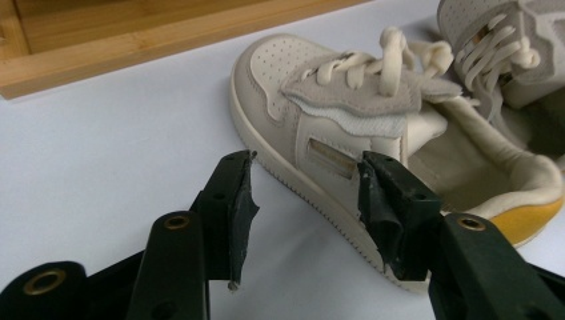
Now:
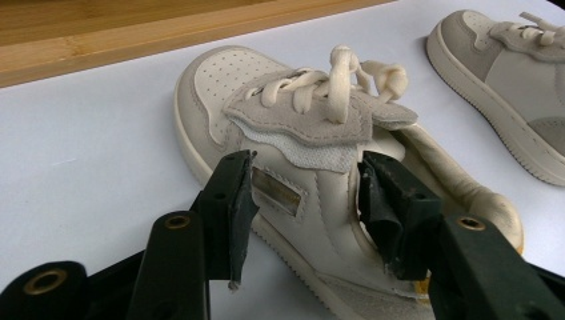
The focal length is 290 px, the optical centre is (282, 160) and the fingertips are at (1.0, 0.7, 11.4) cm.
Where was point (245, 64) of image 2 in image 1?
[295, 50]
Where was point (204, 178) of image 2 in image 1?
[261, 152]
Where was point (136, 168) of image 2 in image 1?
[199, 145]
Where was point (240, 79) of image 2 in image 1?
[292, 63]
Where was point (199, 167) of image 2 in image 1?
[257, 143]
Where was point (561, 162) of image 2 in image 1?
out of view
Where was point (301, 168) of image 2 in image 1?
[356, 136]
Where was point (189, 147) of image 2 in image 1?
[248, 125]
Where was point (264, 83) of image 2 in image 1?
[316, 65]
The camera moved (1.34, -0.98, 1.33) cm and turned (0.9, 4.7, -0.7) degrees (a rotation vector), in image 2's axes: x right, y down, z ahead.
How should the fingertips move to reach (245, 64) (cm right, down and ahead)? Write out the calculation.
Same point in image 1: (295, 50)
Lens distortion: small
With the camera's turn undone = (295, 50) rotated by (-0.9, -4.7, 0.7) degrees = (272, 55)
Shift in x = 272 - 245 = 27 px
Pixels from centre = 272 - 282 = -10 px
Depth = (focal length × move right - pixels from centre × move ahead) / shift = (290 × 1.34 - (-10) × 1.33) / 27 = (388.6 - (-13.3)) / 27 = 401.9 / 27 = 14.9 cm
Right of the camera = (x - centre x) × depth / focal length = (245 - 282) × 14.9 / 290 = -1.9 cm
Down from the camera = (y - centre y) × depth / focal length = (64 - 160) × 14.9 / 290 = -4.9 cm
Offset = (right, down, depth) - fingertips = (-1.9, -4.9, 14.9) - (1.0, 0.7, 11.4) = (-2.9, -5.6, 3.5) cm
Between the fingers? no
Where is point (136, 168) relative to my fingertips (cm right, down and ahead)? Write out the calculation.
Same point in image 1: (199, 145)
Lens distortion: small
With the camera's turn undone = (199, 145) rotated by (-0.9, -4.7, 0.7) degrees = (173, 148)
Shift in x = 173 - 136 = 37 px
Pixels from centre = 173 - 282 = -109 px
Depth = (focal length × move right - pixels from centre × move ahead) / shift = (290 × 1.34 - (-109) × 1.33) / 37 = (388.6 - (-144.97)) / 37 = 533.57 / 37 = 14.4 cm
Right of the camera = (x - centre x) × depth / focal length = (136 - 282) × 14.4 / 290 = -7.2 cm
Down from the camera = (y - centre y) × depth / focal length = (168 - 160) × 14.4 / 290 = 0.4 cm
Offset = (right, down, depth) - fingertips = (-7.2, 0.4, 14.4) - (1.0, 0.7, 11.4) = (-8.2, -0.3, 3.0) cm
Between the fingers? no
